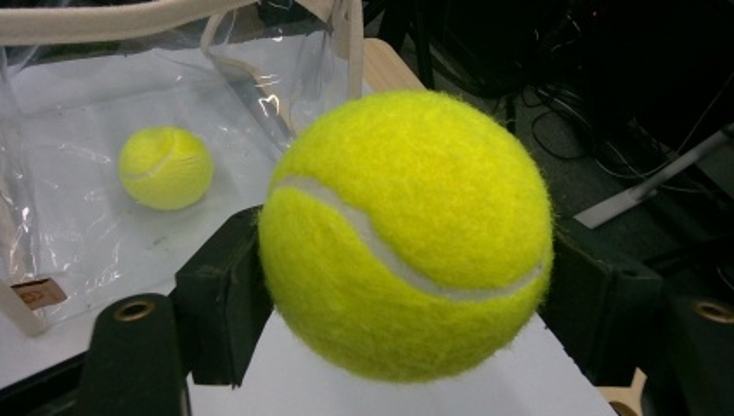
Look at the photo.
If the robot shifts sideways to the camera's left, does it go toward or away from the bag at (225, 68)?
Answer:
toward
A vertical line starts at the photo's centre and slides sideways. To cross the bag at (225, 68) before reaching a side edge, which way should it slide, left or right?
Answer:
left
